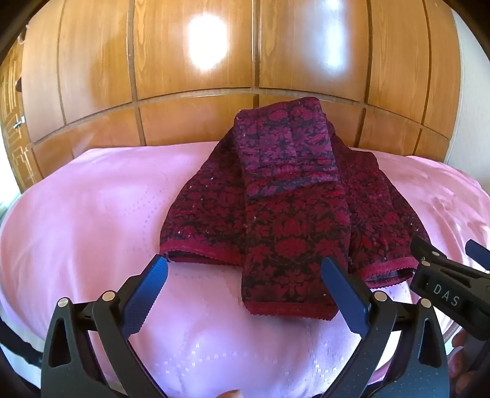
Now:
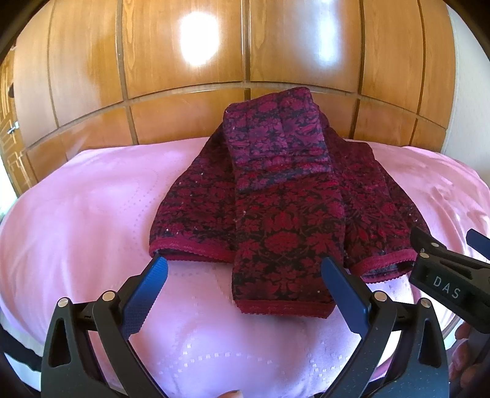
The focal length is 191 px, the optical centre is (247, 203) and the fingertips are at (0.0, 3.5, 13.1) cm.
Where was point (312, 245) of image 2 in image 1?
[320, 251]
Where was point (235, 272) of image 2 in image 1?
[245, 275]
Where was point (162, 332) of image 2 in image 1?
[169, 332]
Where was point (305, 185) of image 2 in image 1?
[313, 193]
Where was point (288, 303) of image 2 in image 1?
[295, 305]
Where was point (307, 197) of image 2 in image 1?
[315, 204]
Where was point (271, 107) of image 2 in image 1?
[281, 115]
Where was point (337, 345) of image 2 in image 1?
[339, 347]
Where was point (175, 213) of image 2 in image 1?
[186, 216]
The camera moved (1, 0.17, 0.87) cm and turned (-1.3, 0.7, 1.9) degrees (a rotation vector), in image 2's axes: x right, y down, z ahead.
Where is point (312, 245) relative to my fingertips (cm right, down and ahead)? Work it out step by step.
Same point in image 1: (320, 251)
Lens distortion: small
Without the rotation = (320, 251) rotated by (1.3, -0.7, -1.9) degrees = (318, 244)
Disparity in x = 318 - 312 = 6 px, too small to triangulate
Estimated depth ≈ 16.9 cm
Right of the camera ≈ 6.2 cm
Down from the camera ≈ 3.9 cm
Offset = (right, down, depth) - fingertips = (6.2, 3.9, 16.9) - (0.0, 3.5, 13.1) = (6.2, 0.4, 3.8) cm
Is that point where the fingertips would close? no
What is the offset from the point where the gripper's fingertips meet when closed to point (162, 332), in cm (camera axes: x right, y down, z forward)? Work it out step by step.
Same point in image 1: (169, 332)
Lens distortion: too large to triangulate
Estimated depth ≈ 15.1 cm
Right of the camera ≈ -8.9 cm
Down from the camera ≈ 13.6 cm
Offset = (right, down, depth) - fingertips = (-8.9, 13.6, 15.1) - (0.0, 3.5, 13.1) = (-8.9, 10.1, 2.0) cm
Is that point where the fingertips would close? no
